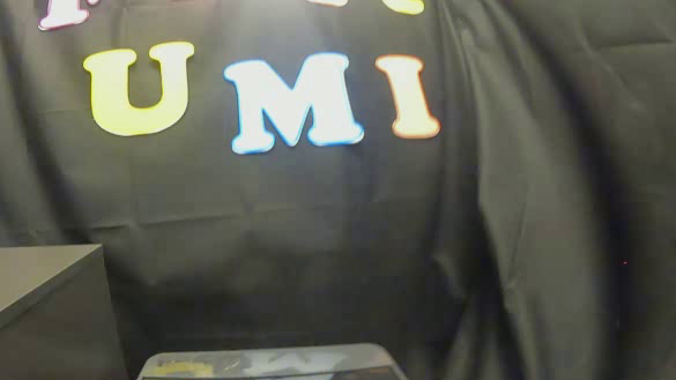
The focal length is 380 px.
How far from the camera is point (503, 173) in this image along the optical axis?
0.994 metres

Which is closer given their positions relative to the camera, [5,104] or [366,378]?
[366,378]

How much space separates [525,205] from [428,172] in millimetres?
316

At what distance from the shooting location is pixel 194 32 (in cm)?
98.0

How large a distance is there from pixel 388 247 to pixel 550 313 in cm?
51.5

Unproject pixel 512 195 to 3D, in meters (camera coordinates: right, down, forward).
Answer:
(0.485, -0.001, 0.965)

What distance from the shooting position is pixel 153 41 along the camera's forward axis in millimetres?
947

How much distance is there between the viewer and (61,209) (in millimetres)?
836

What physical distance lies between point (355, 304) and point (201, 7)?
1115 mm

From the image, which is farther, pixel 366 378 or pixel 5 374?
pixel 366 378

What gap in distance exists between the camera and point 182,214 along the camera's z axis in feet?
3.048

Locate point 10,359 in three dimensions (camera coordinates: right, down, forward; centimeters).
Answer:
(-25.1, 14.9, 18.4)

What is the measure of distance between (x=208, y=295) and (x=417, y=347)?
2.388 feet

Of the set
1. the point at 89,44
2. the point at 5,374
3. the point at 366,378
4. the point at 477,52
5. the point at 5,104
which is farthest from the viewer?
the point at 477,52

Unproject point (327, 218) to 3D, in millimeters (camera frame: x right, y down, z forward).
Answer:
(-27, 88, 1016)

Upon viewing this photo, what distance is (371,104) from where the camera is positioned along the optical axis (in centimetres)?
107.4

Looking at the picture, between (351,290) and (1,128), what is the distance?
3.786 feet

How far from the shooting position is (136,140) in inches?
36.23

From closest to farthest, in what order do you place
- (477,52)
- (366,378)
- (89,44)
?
1. (366,378)
2. (89,44)
3. (477,52)

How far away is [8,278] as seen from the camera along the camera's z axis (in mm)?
264

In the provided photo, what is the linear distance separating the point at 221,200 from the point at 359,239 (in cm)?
39.8

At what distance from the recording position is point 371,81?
1.078 meters

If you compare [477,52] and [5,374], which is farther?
[477,52]
